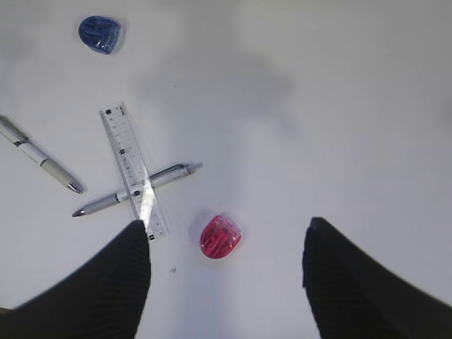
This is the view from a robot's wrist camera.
To grasp the red pencil sharpener located at <219, 236>, what opening width is needed? Answer: 4.6 cm
What's the depth of the blue pencil sharpener located at <99, 34> in this frame? Answer: 38.7 cm
what depth is the grey pen at Answer: 37.9 cm
what is distance of the red pencil sharpener located at <219, 236> to the camera Answer: 36.5 cm
